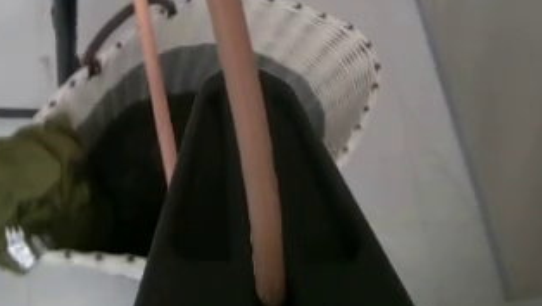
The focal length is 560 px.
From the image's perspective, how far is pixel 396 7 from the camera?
1.46 m

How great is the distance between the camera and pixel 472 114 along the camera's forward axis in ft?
4.47

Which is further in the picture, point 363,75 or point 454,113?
point 454,113

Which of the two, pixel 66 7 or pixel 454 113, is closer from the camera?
pixel 66 7

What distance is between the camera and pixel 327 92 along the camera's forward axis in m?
0.92

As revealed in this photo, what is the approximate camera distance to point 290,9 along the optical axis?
0.80 metres

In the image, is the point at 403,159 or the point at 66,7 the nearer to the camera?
the point at 66,7

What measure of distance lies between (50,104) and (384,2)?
3.397ft

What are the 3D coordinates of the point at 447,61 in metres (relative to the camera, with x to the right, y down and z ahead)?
(0.425, -0.225, 1.413)

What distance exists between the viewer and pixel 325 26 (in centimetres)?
83.1

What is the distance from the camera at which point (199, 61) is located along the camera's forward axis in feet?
3.00

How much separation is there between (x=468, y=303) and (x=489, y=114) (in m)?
0.41

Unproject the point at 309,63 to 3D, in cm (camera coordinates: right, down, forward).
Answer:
(6.1, -14.5, 90.8)

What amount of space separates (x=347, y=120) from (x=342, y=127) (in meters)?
0.02

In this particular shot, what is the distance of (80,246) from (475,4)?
1065 mm

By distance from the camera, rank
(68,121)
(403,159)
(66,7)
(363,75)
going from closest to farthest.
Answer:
(66,7) < (68,121) < (363,75) < (403,159)

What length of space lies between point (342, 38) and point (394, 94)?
0.56 metres

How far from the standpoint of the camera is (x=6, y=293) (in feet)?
3.21

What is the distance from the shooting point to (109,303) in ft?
3.39

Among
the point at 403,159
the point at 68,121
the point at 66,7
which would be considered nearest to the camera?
the point at 66,7

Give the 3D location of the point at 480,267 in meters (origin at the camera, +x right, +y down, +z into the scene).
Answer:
(0.449, 0.244, 1.307)

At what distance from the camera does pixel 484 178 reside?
1342 mm

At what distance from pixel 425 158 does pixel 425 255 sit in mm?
221
